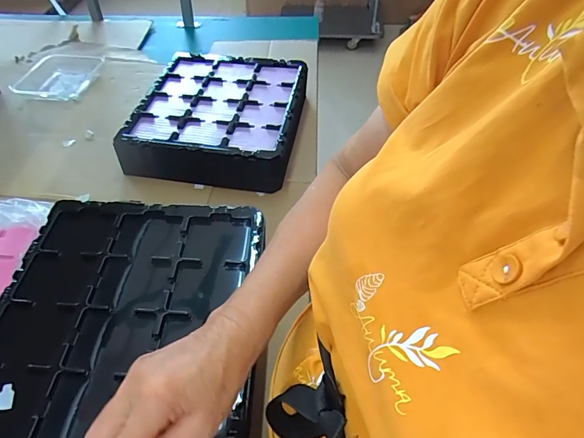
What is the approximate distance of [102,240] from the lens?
55.5 centimetres

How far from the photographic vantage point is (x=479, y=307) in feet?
0.596

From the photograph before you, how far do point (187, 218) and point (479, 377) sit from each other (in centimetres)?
48.2

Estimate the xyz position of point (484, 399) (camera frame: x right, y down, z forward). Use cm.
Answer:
(7.9, 7.5, 17.3)

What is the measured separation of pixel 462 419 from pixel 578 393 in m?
0.045

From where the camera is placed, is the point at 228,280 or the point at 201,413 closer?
the point at 201,413

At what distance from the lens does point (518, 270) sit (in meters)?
0.169

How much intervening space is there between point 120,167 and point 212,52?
1.838ft

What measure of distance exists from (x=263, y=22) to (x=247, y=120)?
0.698 m

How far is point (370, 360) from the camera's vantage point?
21.1 cm

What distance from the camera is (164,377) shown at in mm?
252

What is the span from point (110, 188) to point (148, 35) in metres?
0.743

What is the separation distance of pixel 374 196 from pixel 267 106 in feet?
2.203

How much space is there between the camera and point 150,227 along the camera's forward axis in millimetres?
584

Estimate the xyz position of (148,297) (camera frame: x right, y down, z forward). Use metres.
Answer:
(-0.194, 0.106, 0.509)

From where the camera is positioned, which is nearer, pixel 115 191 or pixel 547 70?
pixel 547 70

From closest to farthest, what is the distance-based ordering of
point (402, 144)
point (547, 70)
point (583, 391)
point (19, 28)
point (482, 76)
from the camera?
point (583, 391) → point (547, 70) → point (482, 76) → point (402, 144) → point (19, 28)

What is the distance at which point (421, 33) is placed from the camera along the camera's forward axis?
10.84 inches

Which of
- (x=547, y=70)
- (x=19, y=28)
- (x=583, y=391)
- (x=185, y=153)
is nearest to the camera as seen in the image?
(x=583, y=391)

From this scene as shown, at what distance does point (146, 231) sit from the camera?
0.578 metres

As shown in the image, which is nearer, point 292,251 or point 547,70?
point 547,70

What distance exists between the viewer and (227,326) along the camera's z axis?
298 millimetres

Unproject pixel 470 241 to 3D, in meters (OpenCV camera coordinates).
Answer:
(0.082, 0.010, 0.194)
